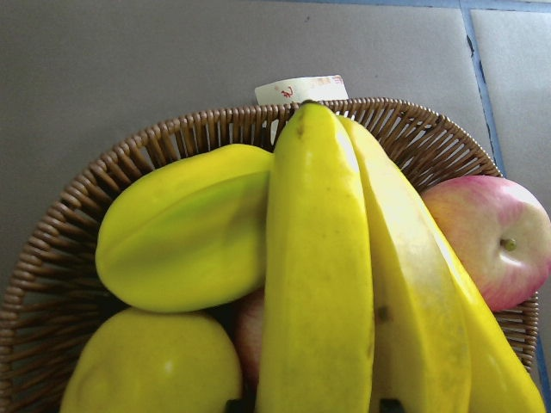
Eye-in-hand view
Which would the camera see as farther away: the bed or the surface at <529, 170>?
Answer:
I don't see a bed.
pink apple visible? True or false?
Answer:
true
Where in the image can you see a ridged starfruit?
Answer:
<181, 257>
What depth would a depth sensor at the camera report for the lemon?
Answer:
14.7 centimetres
